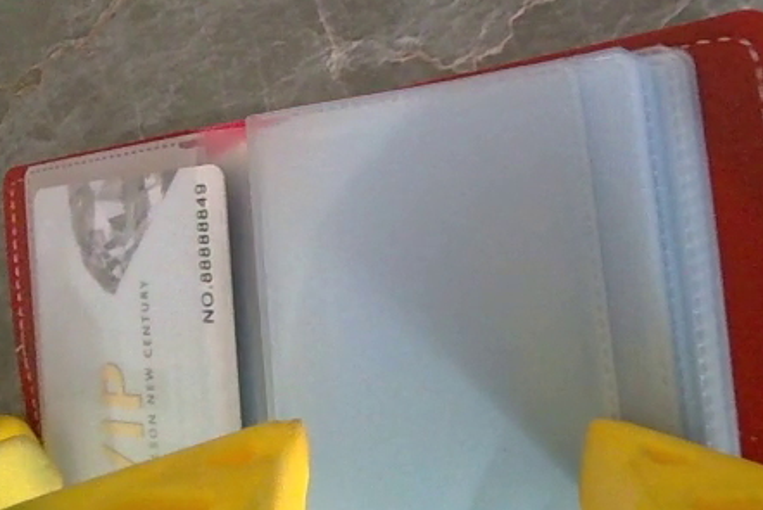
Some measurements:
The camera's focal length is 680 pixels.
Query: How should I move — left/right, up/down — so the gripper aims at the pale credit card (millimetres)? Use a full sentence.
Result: Relative to where the gripper currently aims, the pale credit card lies 61 millimetres to the left and 8 millimetres up.
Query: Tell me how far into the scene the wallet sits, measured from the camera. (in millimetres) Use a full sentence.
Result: In this image, the depth of the wallet is roughly 90 millimetres.
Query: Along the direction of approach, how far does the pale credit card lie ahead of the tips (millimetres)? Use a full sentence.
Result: Looking down the gripper's axis, the fingertips are behind the pale credit card by 43 millimetres.
